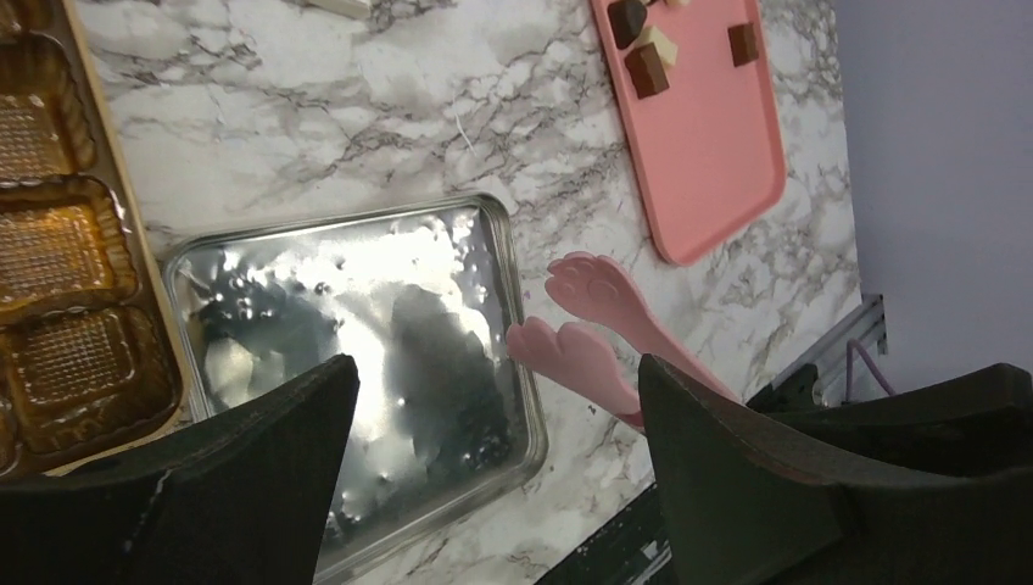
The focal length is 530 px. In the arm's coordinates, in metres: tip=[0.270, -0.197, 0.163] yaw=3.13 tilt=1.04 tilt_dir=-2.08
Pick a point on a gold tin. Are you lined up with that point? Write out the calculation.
Gold tin: pixel (56, 243)
Where the gripper would land if lowered straight down: (318, 334)
Error right in the image: about -0.099 m
Error up in the image: about 0.040 m
Image right, in the arm's axes = (cos(yaw), sin(yaw)) = (cos(3.13), sin(3.13)) = (-1.000, 0.012)
Image up, in the arm's axes = (-sin(yaw), cos(yaw)) = (-0.012, -1.000)
Move = error right * image right + error up * image up = -0.099 * (-1.000, 0.012) + 0.040 * (-0.012, -1.000) = (0.099, -0.041) m
Goal = tip + move = (0.270, -0.197) + (0.099, -0.041) = (0.369, -0.238) m
Length of the move = sqrt(0.099^2 + (-0.041)^2) = 0.107 m
Lined up (within 0.02 m)? 0.107 >= 0.02, so no
